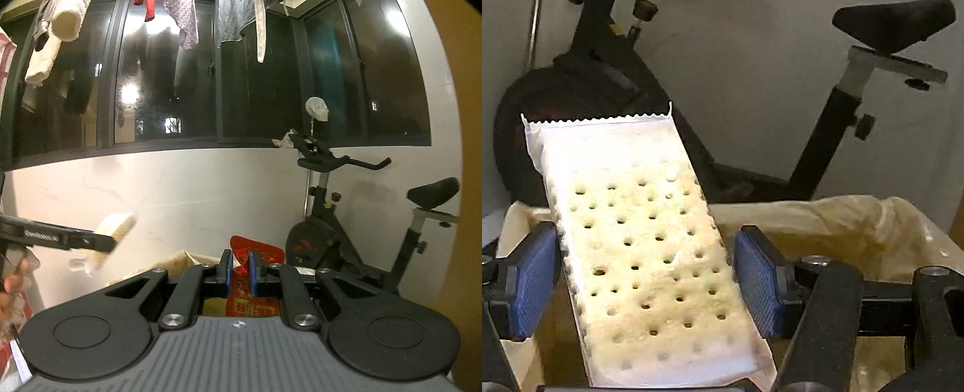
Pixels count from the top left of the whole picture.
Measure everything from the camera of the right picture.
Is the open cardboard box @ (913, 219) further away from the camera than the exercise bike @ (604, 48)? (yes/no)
No.
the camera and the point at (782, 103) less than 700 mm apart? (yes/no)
No.
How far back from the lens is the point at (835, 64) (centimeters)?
It's about 127.5 cm away.
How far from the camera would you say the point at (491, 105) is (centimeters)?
I'd say 142.1 cm.
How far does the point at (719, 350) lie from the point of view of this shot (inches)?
Its depth is about 4.8 in.
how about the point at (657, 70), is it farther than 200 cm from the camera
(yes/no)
No.
